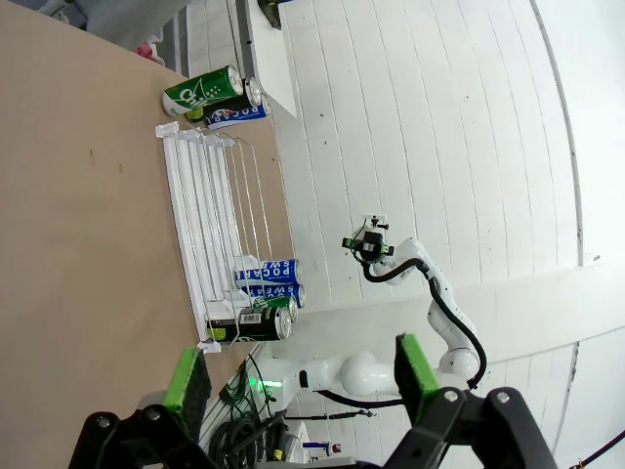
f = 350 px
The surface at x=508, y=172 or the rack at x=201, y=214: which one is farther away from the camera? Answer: From the camera's viewpoint, the farther of the surface at x=508, y=172 and the rack at x=201, y=214 is the surface at x=508, y=172.
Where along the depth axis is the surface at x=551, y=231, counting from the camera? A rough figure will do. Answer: Seen from the camera, the surface at x=551, y=231 lies at a depth of 1.9 m.
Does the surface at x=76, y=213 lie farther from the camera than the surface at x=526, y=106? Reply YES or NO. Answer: NO
